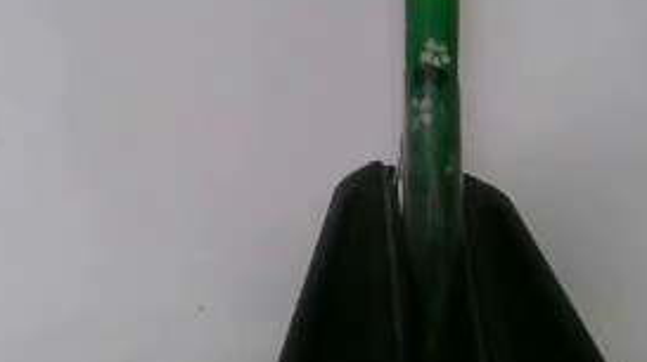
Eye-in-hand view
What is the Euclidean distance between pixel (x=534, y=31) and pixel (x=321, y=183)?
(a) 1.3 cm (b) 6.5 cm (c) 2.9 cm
(b) 6.5 cm
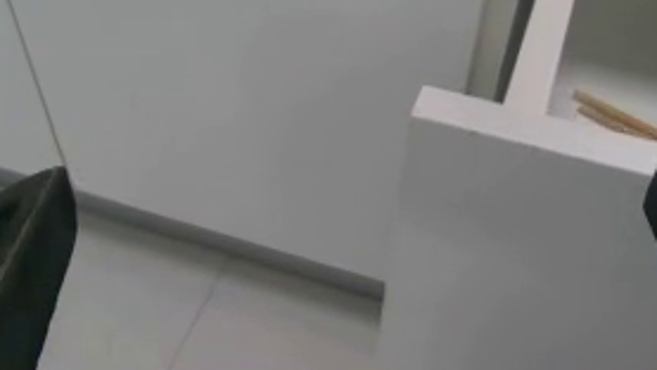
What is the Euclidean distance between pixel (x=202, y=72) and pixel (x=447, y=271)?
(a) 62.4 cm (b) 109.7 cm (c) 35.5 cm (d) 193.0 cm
(c) 35.5 cm
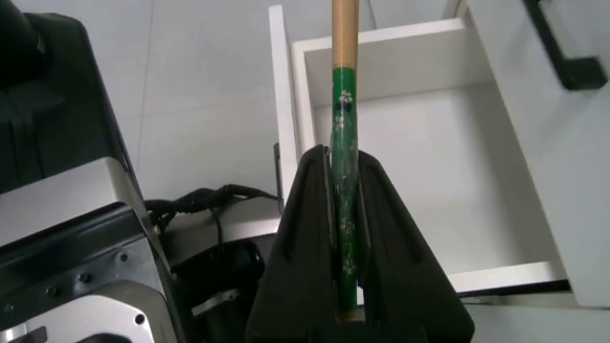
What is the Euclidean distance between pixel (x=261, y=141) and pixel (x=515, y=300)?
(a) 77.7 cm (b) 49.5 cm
(a) 77.7 cm
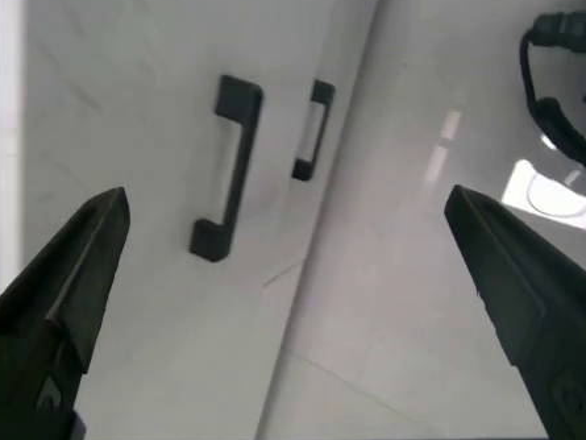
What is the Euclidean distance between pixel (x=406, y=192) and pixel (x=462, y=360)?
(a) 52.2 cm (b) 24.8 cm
(b) 24.8 cm
